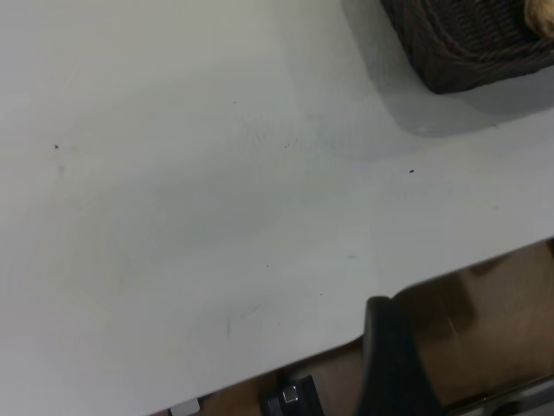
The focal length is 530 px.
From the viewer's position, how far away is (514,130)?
0.455 meters

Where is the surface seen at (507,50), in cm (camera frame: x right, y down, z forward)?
(15.8, -11.5, 37.7)

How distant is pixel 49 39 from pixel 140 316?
0.871 ft

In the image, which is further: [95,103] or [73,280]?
[95,103]

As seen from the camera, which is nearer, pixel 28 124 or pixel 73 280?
pixel 73 280

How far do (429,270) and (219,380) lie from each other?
0.182m

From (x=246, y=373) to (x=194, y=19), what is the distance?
0.315 m

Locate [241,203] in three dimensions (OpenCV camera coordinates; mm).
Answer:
(-34, -9, 435)

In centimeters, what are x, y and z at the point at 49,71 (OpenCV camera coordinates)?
(-20.5, -12.6, 47.0)

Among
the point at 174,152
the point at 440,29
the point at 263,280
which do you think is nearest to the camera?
the point at 440,29

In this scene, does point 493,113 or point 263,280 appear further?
point 493,113

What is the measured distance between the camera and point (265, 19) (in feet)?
1.596

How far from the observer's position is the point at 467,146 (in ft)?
1.477

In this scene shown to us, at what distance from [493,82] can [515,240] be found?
0.465 ft

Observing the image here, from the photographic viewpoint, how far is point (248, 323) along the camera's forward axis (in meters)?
0.406

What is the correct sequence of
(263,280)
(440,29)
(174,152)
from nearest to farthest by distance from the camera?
(440,29) → (263,280) → (174,152)

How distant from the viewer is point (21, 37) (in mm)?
480

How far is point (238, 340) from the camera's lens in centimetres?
40.3

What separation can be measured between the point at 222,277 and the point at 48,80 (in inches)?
9.26

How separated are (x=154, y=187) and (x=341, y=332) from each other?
0.191 metres

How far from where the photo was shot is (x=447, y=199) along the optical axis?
1.431ft

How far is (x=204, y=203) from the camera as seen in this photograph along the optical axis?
43.5 cm

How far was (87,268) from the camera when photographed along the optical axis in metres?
0.420
